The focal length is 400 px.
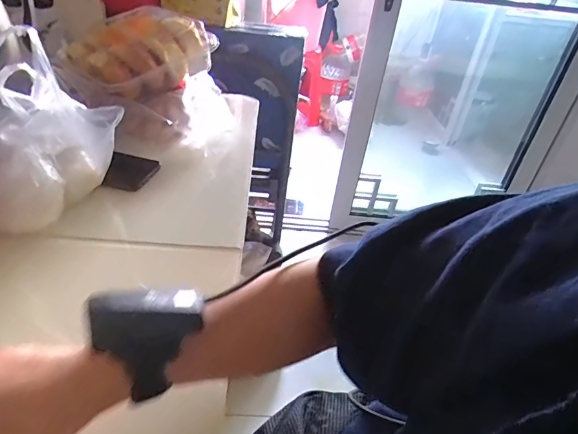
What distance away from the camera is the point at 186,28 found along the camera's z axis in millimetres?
686

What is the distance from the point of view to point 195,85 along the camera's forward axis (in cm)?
72.3

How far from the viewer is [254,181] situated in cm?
146.6

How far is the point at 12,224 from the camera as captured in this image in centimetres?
44.2

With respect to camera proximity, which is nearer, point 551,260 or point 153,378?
point 551,260

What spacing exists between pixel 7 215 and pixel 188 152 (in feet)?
0.967

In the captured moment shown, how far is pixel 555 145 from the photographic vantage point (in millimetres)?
1627

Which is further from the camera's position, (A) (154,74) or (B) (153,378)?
(A) (154,74)

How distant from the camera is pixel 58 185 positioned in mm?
447

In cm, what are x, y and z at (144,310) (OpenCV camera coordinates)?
(-8.9, 5.8, 25.0)

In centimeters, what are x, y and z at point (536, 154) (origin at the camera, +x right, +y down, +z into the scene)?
(101.2, -25.6, 166.8)

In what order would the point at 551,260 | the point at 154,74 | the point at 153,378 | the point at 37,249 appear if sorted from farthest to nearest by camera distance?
the point at 154,74 → the point at 37,249 → the point at 153,378 → the point at 551,260

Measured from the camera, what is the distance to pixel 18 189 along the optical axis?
42.7cm

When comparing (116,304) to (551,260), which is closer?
(551,260)

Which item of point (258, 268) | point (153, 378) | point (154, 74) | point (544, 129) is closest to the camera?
point (153, 378)

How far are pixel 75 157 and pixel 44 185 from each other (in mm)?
53

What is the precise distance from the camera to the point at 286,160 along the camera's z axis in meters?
1.390

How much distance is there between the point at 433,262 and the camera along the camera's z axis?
252 millimetres

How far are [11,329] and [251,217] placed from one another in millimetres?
994

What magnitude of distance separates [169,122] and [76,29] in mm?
720

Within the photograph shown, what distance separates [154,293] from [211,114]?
0.535 meters

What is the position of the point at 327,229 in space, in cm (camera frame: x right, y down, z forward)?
(17.1, 5.3, 181.8)

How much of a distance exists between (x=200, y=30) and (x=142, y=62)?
130mm
